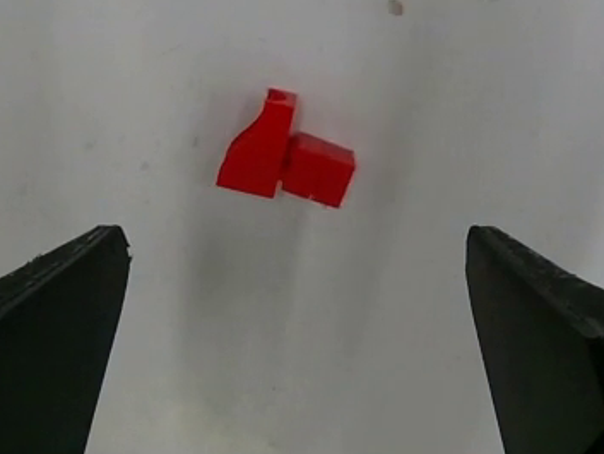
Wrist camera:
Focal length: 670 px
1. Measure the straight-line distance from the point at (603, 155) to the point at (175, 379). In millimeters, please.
Approx. 178 mm
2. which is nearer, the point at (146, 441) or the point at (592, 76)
The point at (592, 76)
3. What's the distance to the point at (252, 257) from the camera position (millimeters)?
Approx. 242 mm
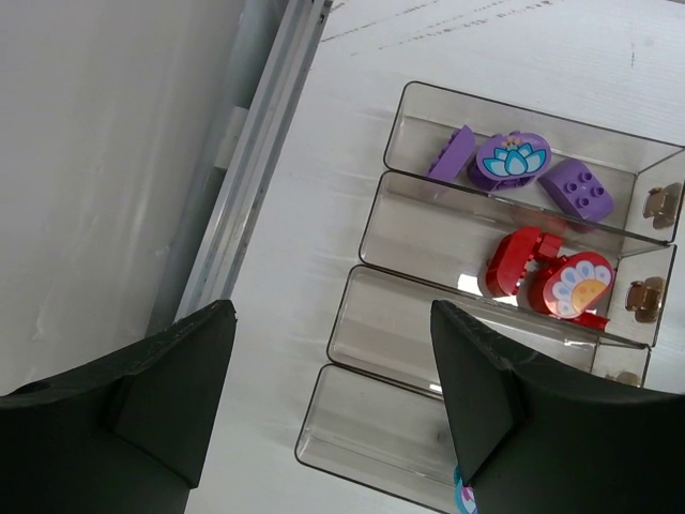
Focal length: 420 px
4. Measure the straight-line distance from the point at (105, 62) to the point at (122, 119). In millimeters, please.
Approx. 44 mm
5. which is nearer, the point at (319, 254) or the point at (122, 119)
The point at (122, 119)
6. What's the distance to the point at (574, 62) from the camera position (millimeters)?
Approx. 395 mm
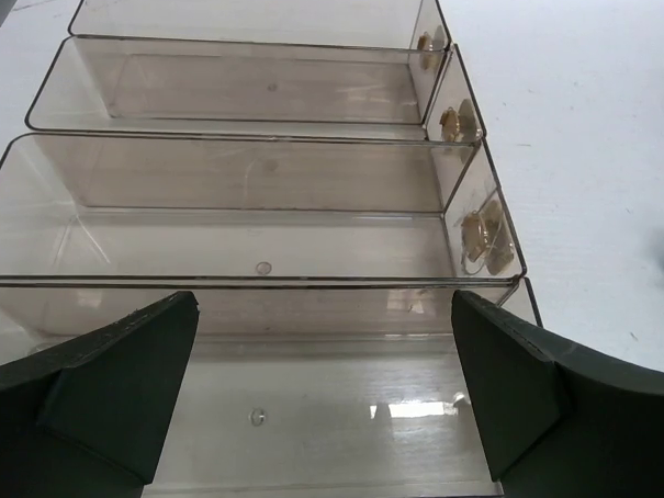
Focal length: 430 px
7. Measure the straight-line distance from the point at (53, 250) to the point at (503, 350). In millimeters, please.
Approx. 237 mm
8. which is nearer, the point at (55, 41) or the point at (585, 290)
The point at (585, 290)
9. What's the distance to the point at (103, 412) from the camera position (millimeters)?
Approx. 93 mm
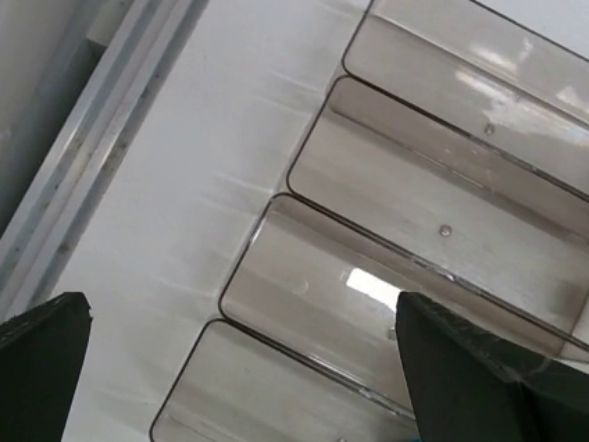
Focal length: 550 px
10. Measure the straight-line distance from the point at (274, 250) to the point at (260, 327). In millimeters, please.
Approx. 51 mm
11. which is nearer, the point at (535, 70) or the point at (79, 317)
The point at (79, 317)
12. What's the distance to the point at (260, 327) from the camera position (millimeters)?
Approx. 354 mm
